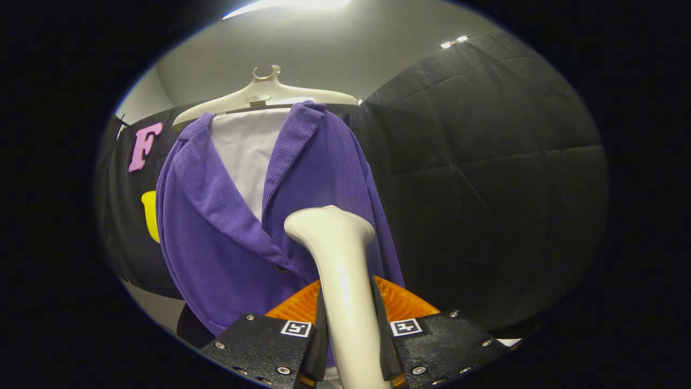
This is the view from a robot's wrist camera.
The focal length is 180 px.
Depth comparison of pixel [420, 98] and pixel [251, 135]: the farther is pixel [420, 98].
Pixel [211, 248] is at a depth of 0.142 meters.
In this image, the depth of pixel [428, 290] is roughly 0.555 meters.
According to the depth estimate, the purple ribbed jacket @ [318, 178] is 0.191 meters from the camera.
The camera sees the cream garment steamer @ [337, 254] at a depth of 0.126 meters.
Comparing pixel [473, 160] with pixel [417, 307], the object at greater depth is pixel [473, 160].
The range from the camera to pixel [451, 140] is 0.473 meters.
